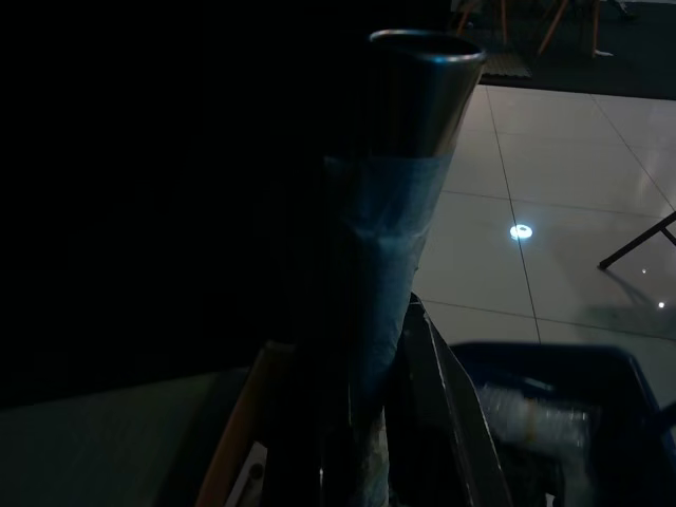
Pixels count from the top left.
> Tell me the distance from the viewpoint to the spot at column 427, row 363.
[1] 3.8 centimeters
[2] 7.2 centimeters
[2]
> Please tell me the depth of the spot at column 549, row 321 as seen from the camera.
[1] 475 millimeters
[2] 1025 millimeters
[2]
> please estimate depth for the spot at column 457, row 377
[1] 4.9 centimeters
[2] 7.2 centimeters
[2]
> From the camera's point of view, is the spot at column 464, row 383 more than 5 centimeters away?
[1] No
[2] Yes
[2]
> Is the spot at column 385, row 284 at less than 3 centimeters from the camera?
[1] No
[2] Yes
[1]
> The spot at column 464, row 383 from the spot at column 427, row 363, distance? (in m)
0.007 meters
